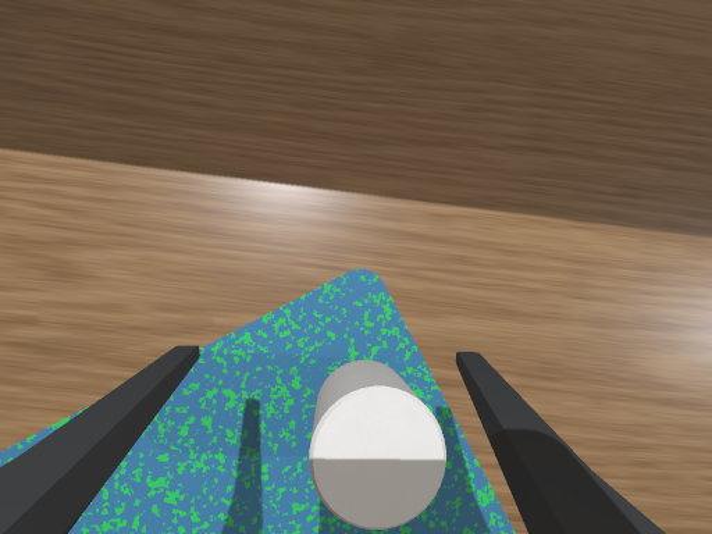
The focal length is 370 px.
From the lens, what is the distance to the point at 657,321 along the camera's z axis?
186 mm

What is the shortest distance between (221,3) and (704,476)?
0.336 metres

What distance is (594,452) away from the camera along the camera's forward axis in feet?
0.583

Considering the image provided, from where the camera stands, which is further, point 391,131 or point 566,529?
point 391,131

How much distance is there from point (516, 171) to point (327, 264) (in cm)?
10.8

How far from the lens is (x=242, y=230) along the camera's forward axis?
0.176 metres

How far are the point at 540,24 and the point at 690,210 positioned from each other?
12.7 centimetres

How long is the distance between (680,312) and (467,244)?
0.115 meters

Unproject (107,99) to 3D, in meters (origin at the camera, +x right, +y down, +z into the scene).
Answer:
(-0.120, -0.081, 0.177)

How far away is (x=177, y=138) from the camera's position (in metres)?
0.178

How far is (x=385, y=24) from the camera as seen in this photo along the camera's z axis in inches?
7.49

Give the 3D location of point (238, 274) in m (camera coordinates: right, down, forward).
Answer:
(-0.056, 0.004, 0.174)

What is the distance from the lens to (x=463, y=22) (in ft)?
0.634

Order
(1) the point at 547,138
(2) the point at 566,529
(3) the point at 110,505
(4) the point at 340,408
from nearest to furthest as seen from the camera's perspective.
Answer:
(2) the point at 566,529 → (4) the point at 340,408 → (3) the point at 110,505 → (1) the point at 547,138

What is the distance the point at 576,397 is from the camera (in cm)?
17.9

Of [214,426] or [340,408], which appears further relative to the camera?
[214,426]

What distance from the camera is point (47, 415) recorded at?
0.163 metres
